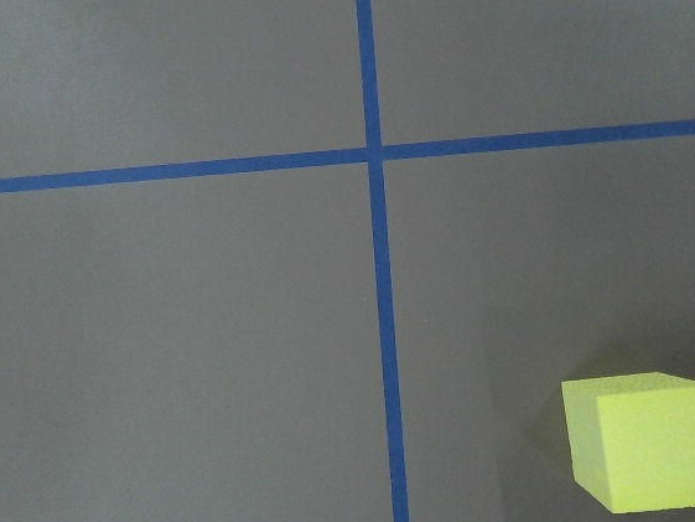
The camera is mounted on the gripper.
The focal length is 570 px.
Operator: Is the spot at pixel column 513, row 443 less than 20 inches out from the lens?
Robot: yes
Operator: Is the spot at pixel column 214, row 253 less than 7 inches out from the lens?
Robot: no
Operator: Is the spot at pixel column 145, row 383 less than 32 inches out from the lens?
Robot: yes
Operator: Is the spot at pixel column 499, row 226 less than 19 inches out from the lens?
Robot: yes
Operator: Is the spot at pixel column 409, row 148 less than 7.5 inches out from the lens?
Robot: no
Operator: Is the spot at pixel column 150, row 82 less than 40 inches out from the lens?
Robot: yes
